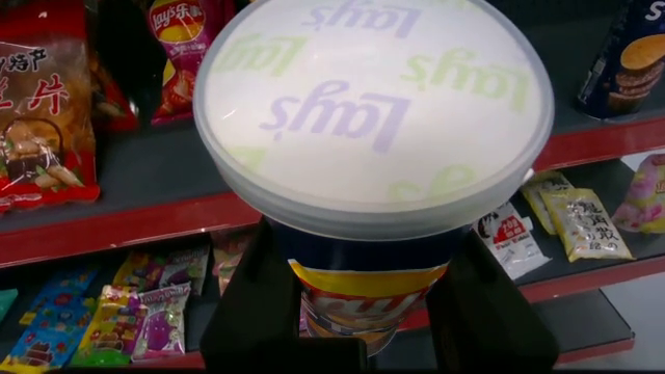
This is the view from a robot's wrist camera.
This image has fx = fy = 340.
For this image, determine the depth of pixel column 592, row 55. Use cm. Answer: 50.6 cm.
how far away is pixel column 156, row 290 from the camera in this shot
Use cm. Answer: 72.2 cm.
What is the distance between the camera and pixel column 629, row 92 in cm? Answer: 37.9 cm.
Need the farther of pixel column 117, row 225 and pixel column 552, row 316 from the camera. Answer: Pixel column 552, row 316.
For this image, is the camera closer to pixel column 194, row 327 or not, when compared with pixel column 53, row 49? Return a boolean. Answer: False
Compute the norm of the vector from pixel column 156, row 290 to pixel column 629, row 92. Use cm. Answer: 85.2 cm.
